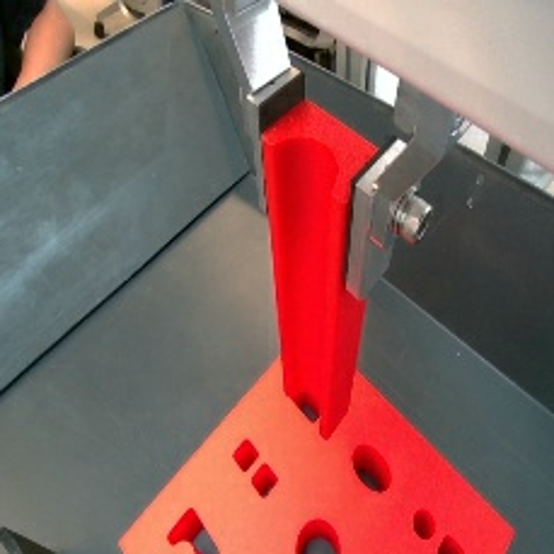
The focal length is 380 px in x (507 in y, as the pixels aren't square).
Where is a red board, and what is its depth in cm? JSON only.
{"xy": [412, 538], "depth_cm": 29.5}
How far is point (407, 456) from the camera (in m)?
0.325
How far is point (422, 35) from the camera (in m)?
0.074
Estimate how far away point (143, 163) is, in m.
0.506
